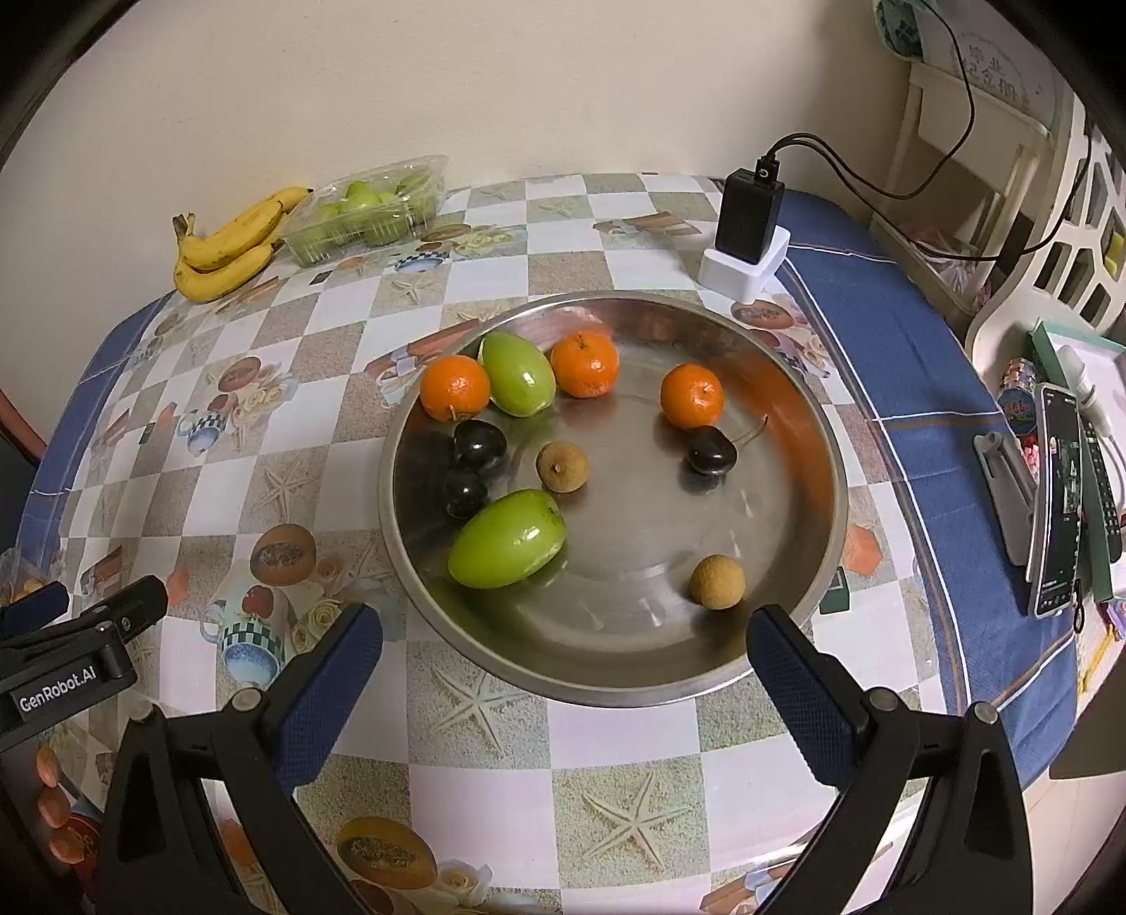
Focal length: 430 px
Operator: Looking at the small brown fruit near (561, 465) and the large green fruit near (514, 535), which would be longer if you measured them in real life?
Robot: The large green fruit.
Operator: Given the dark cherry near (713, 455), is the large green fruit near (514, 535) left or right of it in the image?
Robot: Left.
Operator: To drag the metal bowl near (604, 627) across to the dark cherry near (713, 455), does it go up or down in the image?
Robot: Up.
